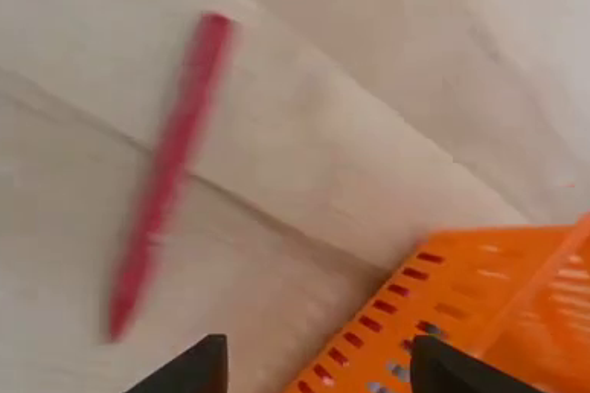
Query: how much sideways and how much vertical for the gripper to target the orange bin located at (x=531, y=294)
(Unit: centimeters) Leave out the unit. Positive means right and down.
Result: 5.3, -0.6
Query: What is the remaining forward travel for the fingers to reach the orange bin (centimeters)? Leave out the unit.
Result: 1.9
